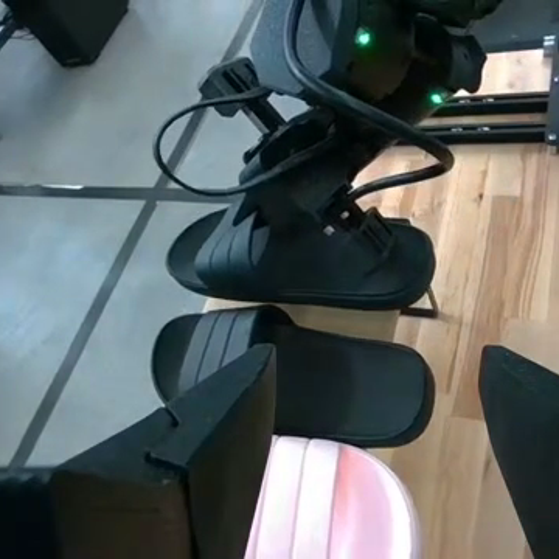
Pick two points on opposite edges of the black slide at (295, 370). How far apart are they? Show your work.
Physical size: about 8.6 cm
Endpoints: (276, 433), (308, 329)
Size in pixels = sqrt((308 - 276)^2 + (433 - 329)^2) = 109 px
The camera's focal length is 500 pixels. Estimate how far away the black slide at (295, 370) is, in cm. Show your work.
Distance = focal length * physical size / size in pixels = 500 * 8.6 / 109 = 39.4 cm
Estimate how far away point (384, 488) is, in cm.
33.4
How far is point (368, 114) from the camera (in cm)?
27.4
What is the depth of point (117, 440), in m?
0.07
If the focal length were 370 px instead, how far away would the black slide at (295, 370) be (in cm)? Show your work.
Distance = focal length * physical size / size in pixels = 370 * 8.6 / 109 = 29.2 cm
